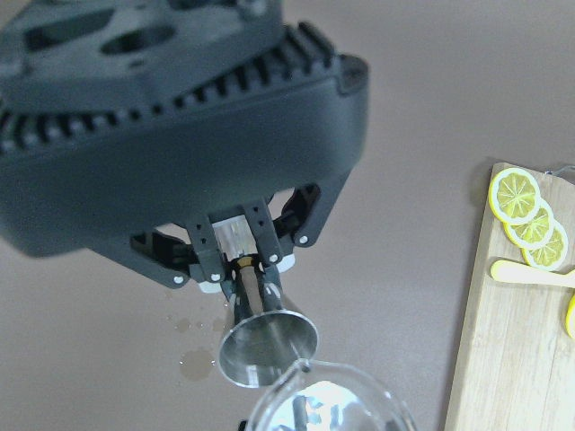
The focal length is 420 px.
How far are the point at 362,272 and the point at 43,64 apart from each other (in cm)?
36.7

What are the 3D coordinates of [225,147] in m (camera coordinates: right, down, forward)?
(-0.013, -0.014, 0.085)

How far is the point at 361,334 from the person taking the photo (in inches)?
16.24

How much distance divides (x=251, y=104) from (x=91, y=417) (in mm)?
371

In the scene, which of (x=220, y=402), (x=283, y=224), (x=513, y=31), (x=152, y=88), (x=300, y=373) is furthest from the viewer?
(x=513, y=31)

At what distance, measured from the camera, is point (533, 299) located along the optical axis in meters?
0.44

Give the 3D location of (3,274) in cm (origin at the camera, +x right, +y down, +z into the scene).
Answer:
(-23.0, 4.9, 33.4)

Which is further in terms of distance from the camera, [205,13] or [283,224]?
[283,224]

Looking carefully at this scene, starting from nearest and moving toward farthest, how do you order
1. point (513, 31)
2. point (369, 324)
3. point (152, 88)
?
point (152, 88), point (369, 324), point (513, 31)

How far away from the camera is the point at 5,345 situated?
13.18 inches

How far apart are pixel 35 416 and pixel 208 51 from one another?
0.38m

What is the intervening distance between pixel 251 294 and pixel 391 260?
0.833 feet

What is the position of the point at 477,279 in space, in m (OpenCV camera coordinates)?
(0.197, 0.068, 0.433)

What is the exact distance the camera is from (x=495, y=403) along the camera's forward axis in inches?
17.03

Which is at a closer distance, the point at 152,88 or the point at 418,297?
the point at 152,88

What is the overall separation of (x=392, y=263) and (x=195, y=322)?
200 millimetres

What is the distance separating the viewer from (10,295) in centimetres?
33.6

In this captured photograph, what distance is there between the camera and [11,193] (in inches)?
3.20

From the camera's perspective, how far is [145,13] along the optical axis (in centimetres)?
8.2

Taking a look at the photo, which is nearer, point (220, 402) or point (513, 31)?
point (220, 402)

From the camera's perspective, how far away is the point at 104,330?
354 millimetres

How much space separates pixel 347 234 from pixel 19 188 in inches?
13.63

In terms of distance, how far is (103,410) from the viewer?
35.4 cm
